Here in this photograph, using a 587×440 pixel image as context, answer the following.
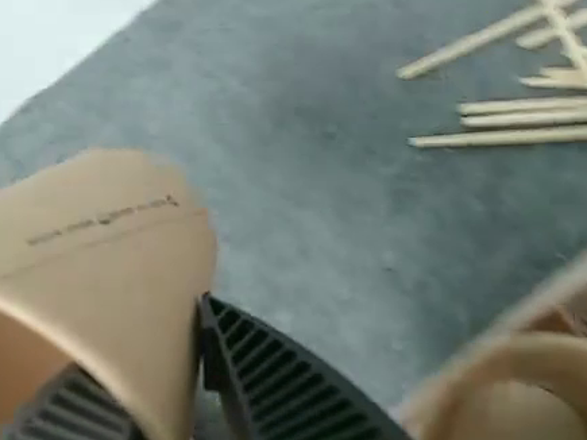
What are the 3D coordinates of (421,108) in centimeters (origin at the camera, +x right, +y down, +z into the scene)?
(7.6, -6.6, 36.8)

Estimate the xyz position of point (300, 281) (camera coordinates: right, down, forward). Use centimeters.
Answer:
(0.4, 3.6, 36.4)

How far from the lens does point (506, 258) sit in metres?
0.34

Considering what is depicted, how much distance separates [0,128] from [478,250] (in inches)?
14.37

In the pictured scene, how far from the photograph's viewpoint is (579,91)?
0.34 meters

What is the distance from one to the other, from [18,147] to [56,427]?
41.6 centimetres

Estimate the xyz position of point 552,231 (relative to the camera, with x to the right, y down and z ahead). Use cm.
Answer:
(13.5, 0.6, 33.1)

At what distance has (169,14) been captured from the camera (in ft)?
1.46

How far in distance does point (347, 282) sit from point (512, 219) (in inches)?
3.75

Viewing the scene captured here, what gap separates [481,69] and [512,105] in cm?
3.0

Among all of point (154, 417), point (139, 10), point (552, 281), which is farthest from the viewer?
point (139, 10)

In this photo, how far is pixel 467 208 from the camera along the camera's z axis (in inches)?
13.67

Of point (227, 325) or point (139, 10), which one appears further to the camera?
point (139, 10)

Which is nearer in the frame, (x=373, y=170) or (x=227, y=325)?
(x=227, y=325)

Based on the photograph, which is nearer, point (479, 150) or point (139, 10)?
point (479, 150)

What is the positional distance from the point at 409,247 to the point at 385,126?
0.08m

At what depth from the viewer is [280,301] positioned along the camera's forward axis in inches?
14.35

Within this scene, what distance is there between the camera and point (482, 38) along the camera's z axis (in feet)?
1.20

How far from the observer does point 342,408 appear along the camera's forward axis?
97 mm

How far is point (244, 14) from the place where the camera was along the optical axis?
1.394 feet

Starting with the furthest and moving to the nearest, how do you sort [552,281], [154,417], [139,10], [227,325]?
[139,10], [552,281], [227,325], [154,417]

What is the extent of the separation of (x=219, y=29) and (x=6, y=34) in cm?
14.7

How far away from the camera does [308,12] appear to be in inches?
16.12
